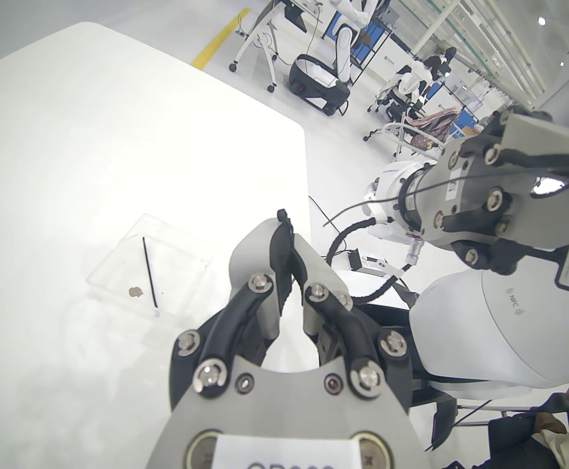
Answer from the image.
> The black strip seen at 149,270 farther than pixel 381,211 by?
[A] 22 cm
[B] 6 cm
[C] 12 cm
B
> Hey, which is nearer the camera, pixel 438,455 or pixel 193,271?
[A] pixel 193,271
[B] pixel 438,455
A
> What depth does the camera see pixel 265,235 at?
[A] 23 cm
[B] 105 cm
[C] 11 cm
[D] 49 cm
C
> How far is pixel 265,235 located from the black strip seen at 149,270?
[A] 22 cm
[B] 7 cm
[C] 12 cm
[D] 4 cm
A
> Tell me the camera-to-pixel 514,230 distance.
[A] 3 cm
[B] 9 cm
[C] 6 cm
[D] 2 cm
B
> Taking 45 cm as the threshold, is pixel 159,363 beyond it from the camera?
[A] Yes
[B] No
B
